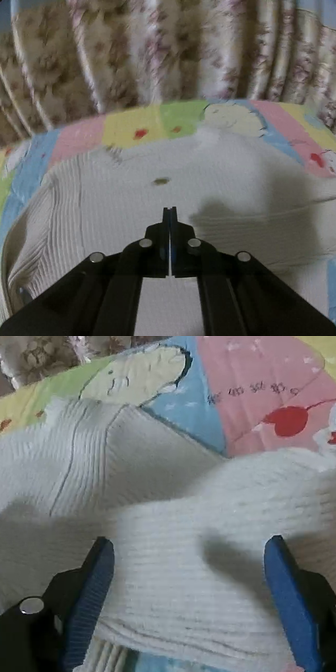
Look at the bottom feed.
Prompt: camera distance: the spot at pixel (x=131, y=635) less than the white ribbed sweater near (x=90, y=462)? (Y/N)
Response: Y

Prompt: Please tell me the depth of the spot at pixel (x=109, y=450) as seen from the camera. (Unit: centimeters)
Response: About 26.9 centimeters

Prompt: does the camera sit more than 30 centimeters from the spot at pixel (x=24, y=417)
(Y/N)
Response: Y

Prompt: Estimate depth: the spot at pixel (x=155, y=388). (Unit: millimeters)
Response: About 339 millimeters

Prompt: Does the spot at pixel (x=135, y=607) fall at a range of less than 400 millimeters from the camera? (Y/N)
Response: Y

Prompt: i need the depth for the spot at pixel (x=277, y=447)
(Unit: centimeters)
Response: About 23.3 centimeters

